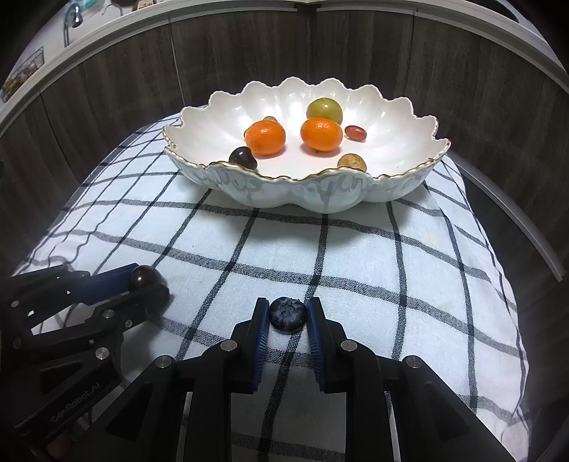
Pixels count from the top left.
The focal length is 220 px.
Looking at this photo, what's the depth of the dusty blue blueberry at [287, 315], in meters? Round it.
Estimated at 0.12 m.
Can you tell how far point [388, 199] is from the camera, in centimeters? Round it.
Estimated at 15 cm.
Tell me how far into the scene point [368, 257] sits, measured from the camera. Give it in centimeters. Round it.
Estimated at 15 cm.
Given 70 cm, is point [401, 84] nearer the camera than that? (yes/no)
Yes
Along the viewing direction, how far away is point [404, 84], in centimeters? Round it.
About 37 cm from the camera.
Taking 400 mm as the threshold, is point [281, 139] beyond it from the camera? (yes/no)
No
